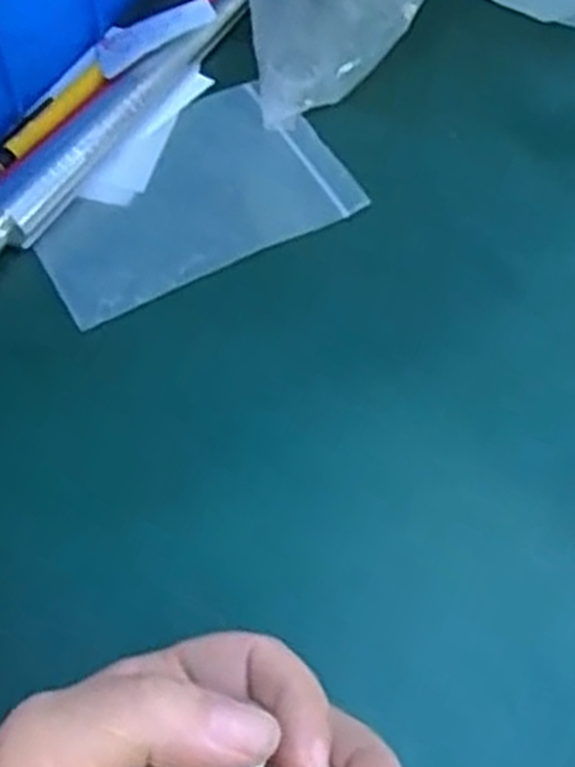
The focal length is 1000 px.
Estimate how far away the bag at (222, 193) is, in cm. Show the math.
Edges: (39, 262), (321, 140)
Physical size ≈ 12.1 cm
Size in the image = √((321 − 39)² + (262 − 140)²) = 307 px
Distance = focal length × physical size / size in the image = 1000 × 12.1 / 307 = 39.4 cm
